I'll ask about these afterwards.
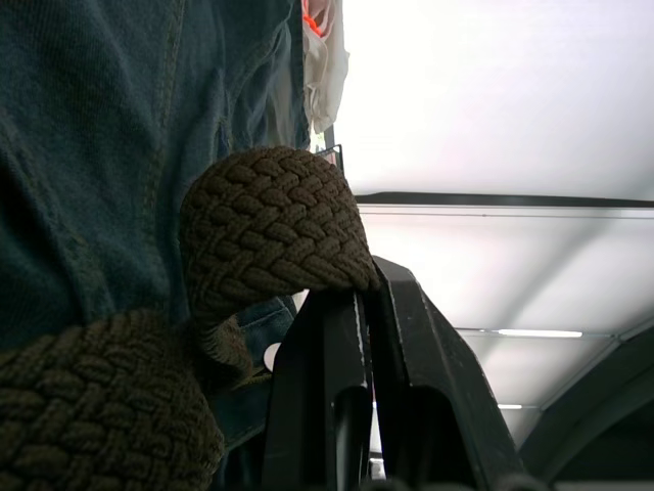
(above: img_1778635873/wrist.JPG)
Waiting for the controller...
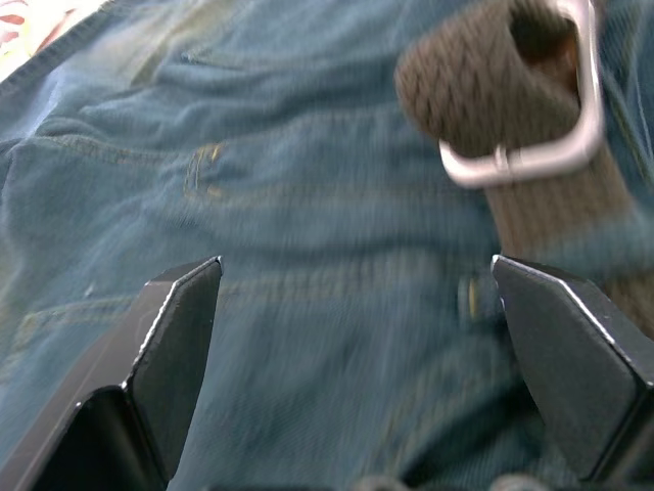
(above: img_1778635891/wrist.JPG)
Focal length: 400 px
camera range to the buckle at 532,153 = 112 mm
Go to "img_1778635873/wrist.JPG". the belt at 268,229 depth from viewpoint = 74 mm
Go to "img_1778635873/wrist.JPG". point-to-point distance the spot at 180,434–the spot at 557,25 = 1093 mm
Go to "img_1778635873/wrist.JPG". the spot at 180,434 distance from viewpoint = 75 mm
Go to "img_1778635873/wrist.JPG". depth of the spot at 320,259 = 74 mm
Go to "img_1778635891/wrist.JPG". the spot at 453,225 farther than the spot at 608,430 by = 62 mm
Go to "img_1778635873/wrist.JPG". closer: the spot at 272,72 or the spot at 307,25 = The spot at 272,72
